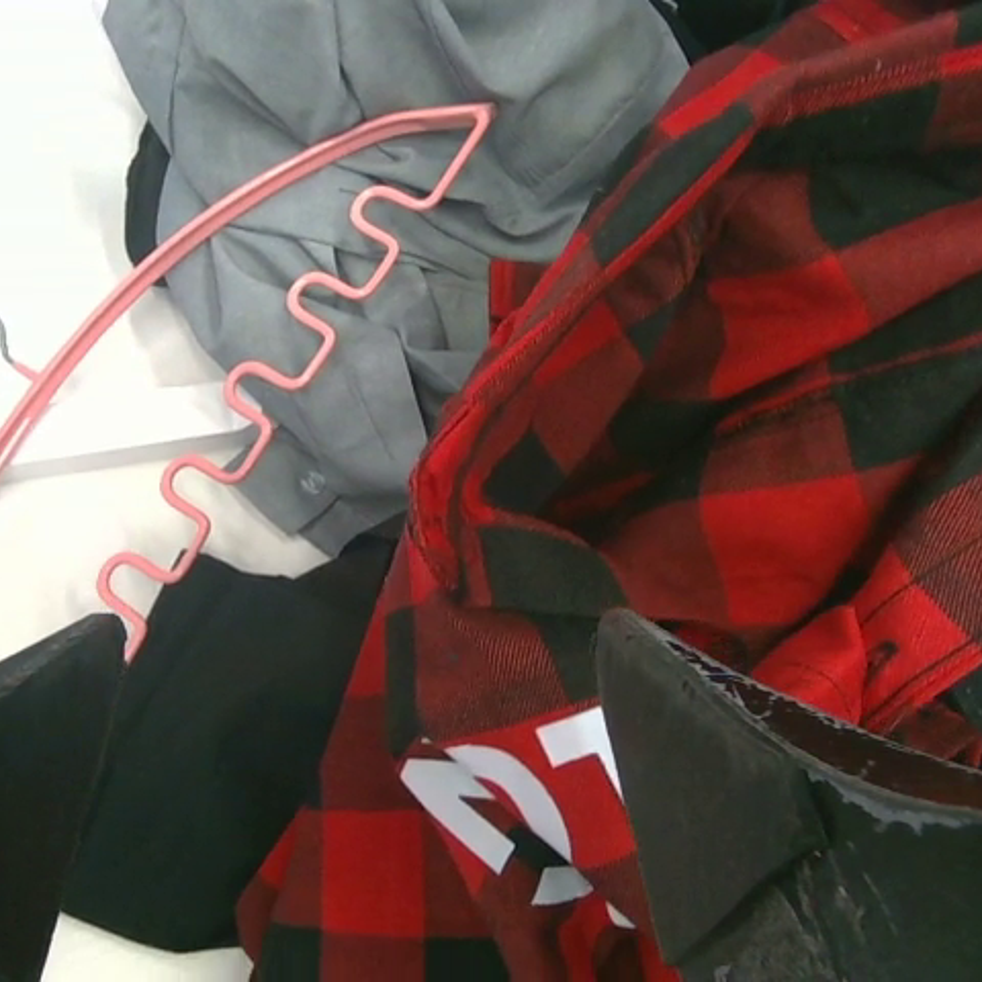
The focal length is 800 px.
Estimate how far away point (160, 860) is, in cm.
31.3
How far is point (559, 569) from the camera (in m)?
0.20
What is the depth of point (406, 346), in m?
0.35
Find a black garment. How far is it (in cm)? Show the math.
Position in the image: (232, 694)
Endpoints: (144, 941), (272, 578)
Size in the image = sqrt((272 - 144)**2 + (941 - 578)**2) = 385 px
True size ~ 15.1 cm
Distance from the camera = focal length * true size / size in the image = 800 * 15.1 / 385 = 31.4 cm
